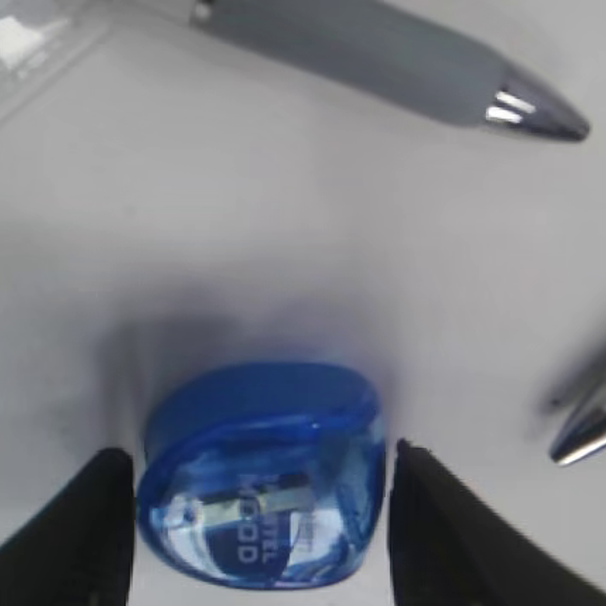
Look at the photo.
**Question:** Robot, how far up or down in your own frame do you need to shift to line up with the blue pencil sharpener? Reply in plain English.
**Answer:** In the end effector frame, the vertical misalignment between the approach axis and the blue pencil sharpener is 1.1 centimetres up.

